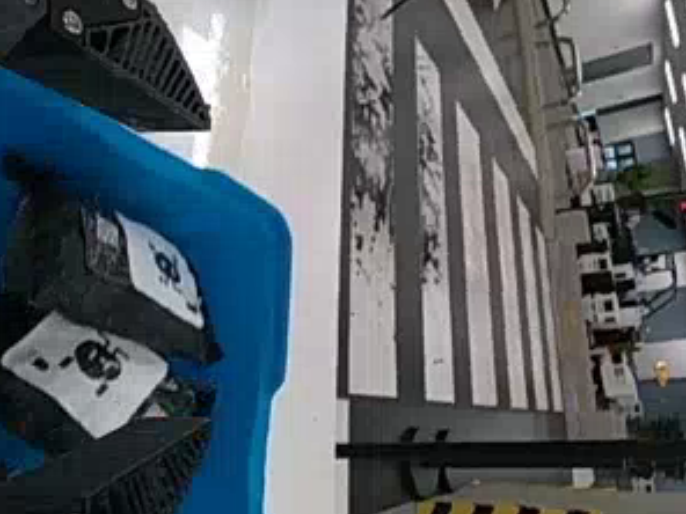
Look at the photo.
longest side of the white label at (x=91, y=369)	64 mm
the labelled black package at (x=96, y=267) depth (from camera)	215 mm
